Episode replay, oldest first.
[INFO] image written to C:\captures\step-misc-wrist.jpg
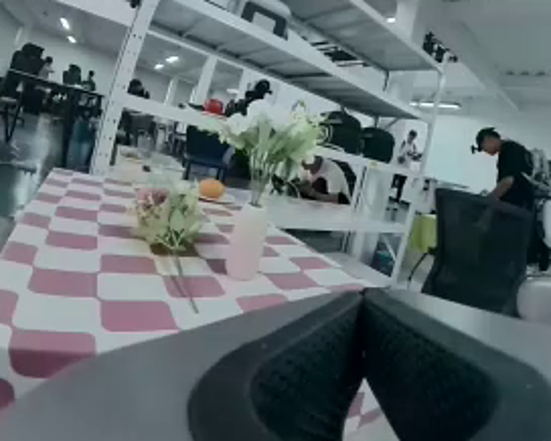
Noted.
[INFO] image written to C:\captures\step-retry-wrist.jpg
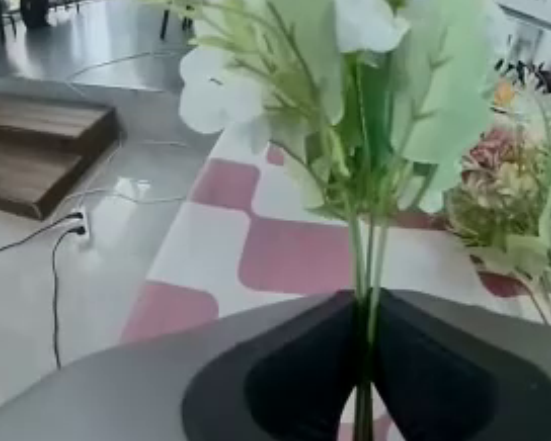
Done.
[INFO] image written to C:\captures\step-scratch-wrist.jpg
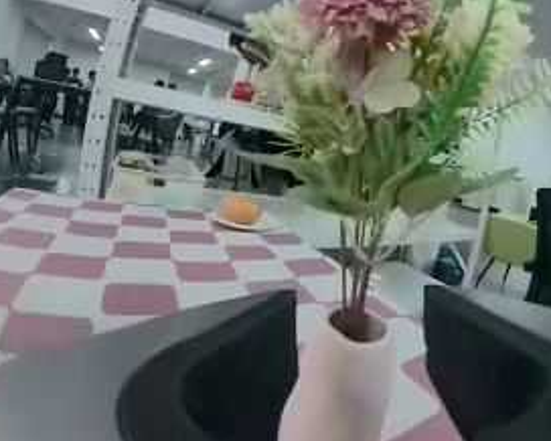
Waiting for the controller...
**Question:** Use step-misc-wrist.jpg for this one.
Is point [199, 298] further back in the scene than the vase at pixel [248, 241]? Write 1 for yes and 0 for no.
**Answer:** 0

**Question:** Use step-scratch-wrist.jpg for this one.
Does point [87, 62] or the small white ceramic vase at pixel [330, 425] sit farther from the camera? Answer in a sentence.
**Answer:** Between point [87, 62] and the small white ceramic vase at pixel [330, 425], the greater distance from the camera belongs to point [87, 62].

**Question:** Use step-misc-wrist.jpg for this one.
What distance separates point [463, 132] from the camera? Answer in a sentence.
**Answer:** The distance between the lens and point [463, 132] is 4.69 m.

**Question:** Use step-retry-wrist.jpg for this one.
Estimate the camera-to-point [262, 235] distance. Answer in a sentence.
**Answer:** Looking through the camera, point [262, 235] is about 0.23 m away.

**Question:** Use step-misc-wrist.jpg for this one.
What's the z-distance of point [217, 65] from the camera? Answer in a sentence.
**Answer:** The distance between the lens and point [217, 65] is 6.25 m.

